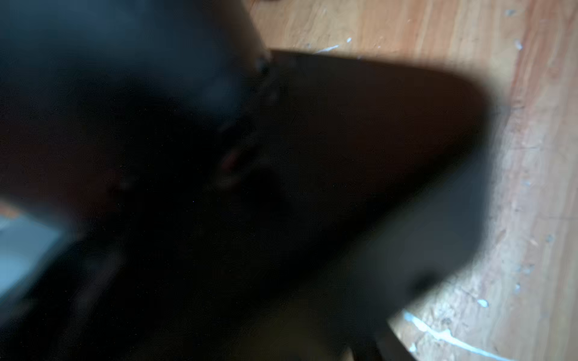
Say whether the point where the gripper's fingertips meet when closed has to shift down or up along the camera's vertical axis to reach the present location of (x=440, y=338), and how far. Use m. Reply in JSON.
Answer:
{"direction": "down", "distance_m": 0.029}

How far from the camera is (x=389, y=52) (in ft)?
0.429

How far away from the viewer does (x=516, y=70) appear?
4.26 inches

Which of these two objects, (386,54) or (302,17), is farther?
(302,17)

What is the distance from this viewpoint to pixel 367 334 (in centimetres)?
6.6

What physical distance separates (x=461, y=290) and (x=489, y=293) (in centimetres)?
1.1

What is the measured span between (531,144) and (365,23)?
11.5 cm

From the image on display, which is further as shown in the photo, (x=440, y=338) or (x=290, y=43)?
(x=290, y=43)

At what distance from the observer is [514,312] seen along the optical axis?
0.097 meters

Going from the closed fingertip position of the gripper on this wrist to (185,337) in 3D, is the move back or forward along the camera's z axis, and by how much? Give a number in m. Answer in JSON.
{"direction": "back", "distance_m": 0.057}

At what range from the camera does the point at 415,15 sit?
12.8 centimetres

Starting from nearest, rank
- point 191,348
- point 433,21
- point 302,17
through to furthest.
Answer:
point 191,348, point 433,21, point 302,17

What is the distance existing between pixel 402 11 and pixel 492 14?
48mm

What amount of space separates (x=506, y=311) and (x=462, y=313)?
18mm

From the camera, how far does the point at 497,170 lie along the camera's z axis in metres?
0.106

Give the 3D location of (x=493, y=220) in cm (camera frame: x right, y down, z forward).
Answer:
(10.2, 2.2, 10.4)

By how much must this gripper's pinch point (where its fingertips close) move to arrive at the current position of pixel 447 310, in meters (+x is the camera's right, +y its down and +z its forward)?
(0.081, 0.016, 0.011)

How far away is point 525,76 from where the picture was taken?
10.6 cm

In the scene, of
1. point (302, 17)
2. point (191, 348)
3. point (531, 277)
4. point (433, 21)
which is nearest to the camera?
point (191, 348)

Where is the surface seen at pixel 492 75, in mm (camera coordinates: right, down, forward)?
(109, -51, 111)

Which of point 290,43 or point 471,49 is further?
point 290,43

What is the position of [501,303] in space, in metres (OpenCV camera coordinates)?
(0.102, 0.060, 0.099)

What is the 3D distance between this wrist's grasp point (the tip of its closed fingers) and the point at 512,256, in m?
0.110

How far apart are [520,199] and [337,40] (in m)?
0.136

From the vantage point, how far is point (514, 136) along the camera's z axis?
105 mm

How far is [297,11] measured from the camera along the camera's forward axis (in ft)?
0.512
